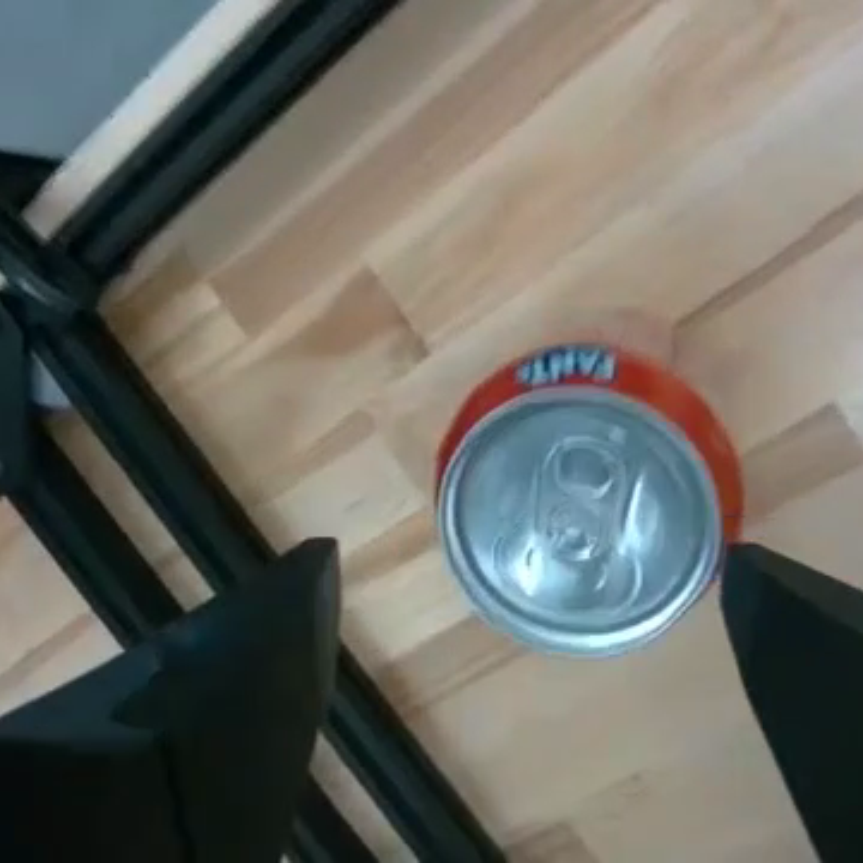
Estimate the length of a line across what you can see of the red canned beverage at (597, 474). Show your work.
Actual size ≈ 7.3 cm
Endpoints: (511, 633), (657, 366)
Apparent size = sqrt((657 - 511)^2 + (633 - 366)^2) = 304 px
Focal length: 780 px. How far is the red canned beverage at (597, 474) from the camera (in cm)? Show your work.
Distance = focal length * actual size / apparent size = 780 * 7.3 / 304 = 18.7 cm
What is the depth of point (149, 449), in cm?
29.7
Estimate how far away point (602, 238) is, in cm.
25.5
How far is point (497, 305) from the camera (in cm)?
26.9
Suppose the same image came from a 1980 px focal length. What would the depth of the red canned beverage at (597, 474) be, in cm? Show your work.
Distance = focal length * actual size / apparent size = 1980 * 7.3 / 304 = 47.5 cm
